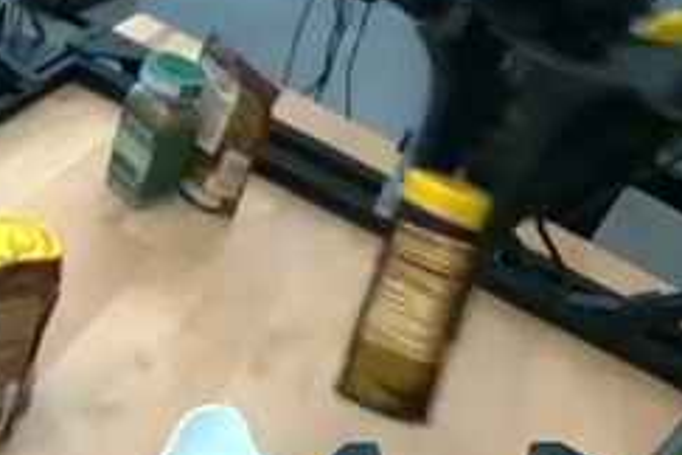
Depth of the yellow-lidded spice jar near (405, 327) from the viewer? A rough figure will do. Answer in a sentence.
The camera sees the yellow-lidded spice jar near (405, 327) at a depth of 41 centimeters.
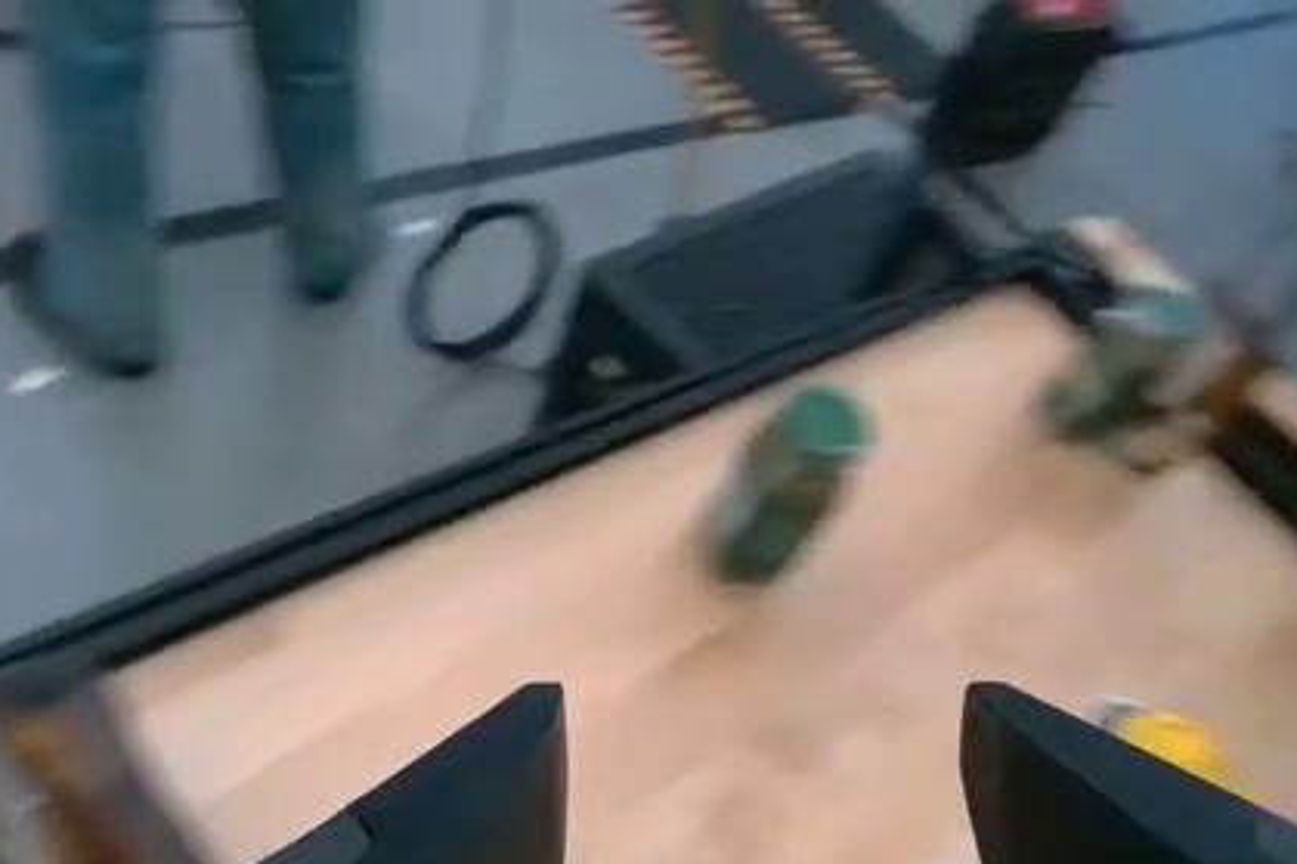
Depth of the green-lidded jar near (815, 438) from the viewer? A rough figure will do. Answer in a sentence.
The camera sees the green-lidded jar near (815, 438) at a depth of 44 centimeters.
